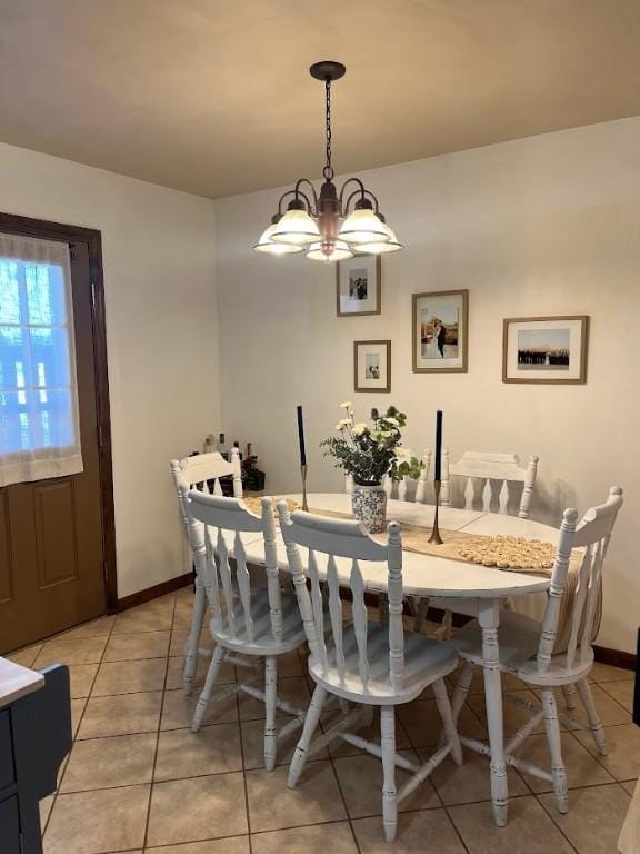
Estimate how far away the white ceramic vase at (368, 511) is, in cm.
260.2
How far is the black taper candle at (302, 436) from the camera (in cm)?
278.5
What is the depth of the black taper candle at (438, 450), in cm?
234.8
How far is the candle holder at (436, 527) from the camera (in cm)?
245.5
